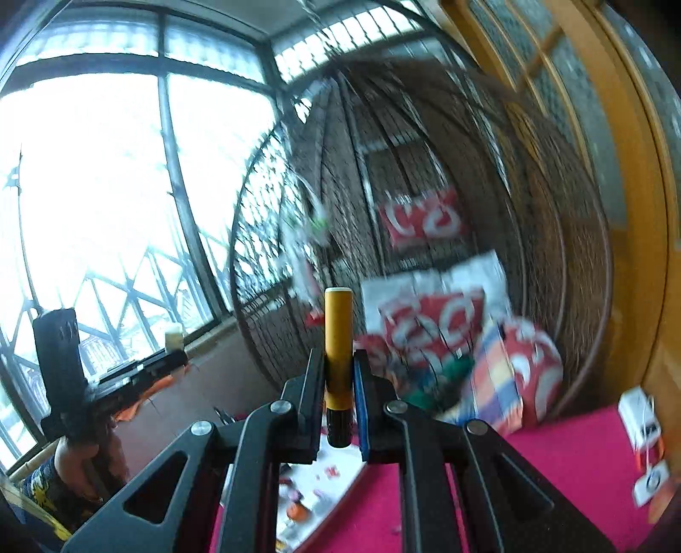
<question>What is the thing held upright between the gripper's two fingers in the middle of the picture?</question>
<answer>It is a slim yellow-orange tube with a black lower end, like a marker or pen.</answer>
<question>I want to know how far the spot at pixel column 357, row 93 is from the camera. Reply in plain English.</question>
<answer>Seen from the camera, the spot at pixel column 357, row 93 lies at a depth of 110.7 centimetres.</answer>
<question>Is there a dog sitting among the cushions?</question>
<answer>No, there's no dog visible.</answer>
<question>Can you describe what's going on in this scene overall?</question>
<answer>A gripper holds a slim object up in a bright room with large windows on the left and a wood-framed door or panel on the right. Behind it is a big woven, egg-shaped chair piled with patterned cushions, above a bright pink surface. At the left, someone's hand is holding another dark device.</answer>
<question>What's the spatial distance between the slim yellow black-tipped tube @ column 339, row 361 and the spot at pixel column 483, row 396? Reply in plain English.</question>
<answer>The actual distance between the slim yellow black-tipped tube @ column 339, row 361 and the spot at pixel column 483, row 396 is close to 61.5 centimetres.</answer>
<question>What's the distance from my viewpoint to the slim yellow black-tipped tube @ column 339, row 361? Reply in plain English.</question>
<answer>Looking through the camera, the slim yellow black-tipped tube @ column 339, row 361 is about 11.3 centimetres away.</answer>
